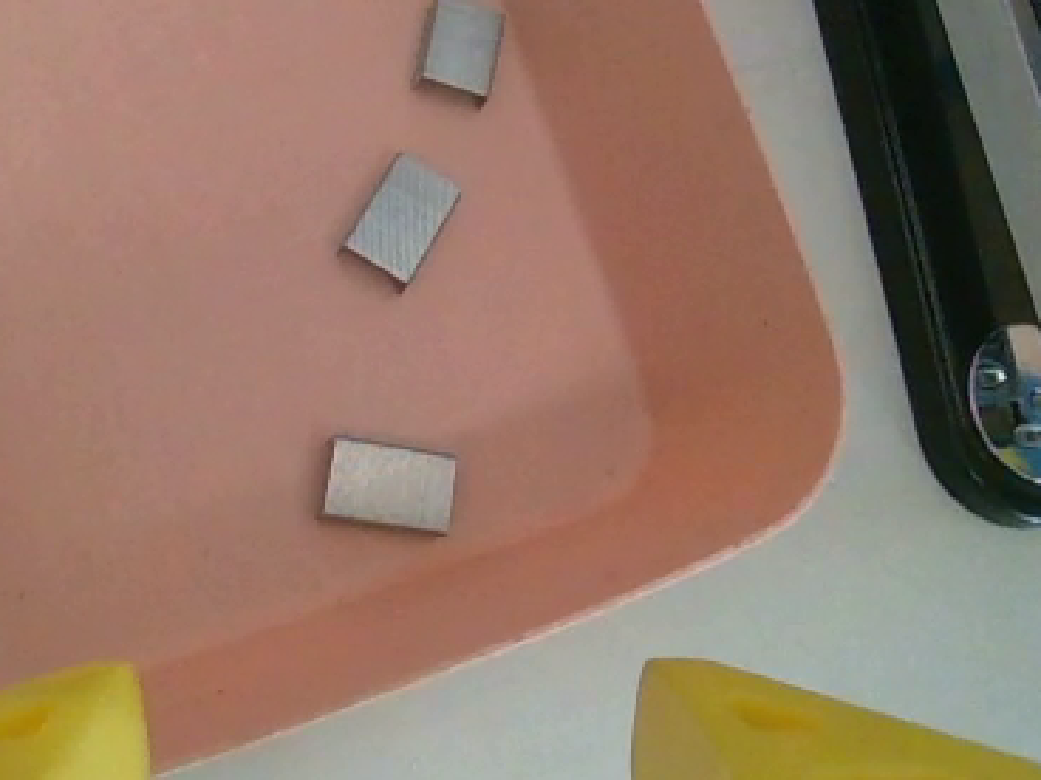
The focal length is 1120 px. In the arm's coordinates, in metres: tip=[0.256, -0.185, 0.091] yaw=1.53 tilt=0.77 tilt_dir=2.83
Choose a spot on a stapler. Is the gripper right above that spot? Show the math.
Stapler: pixel (1033, 278)
Where the gripper would land: (310, 694)
Offset right in the picture ≈ 0.127 m
Offset up in the picture ≈ 0.064 m
Picture right, in the arm's axes = (cos(yaw), sin(yaw)) = (cos(1.53), sin(1.53)) = (0.041, 0.999)
Picture up, in the arm's axes = (-sin(yaw), cos(yaw)) = (-0.999, 0.041)
Move = offset right × picture right + offset up × picture up = 0.127 × (0.041, 0.999) + 0.064 × (-0.999, 0.041) = (-0.059, 0.129) m
Target = tip + move = (0.256, -0.185) + (-0.059, 0.129) = (0.197, -0.056) m
Length of the move = √((-0.059)² + 0.129²) = 0.142 m
Lined up (within 0.02 m)? 0.142 ≥ 0.02, so no
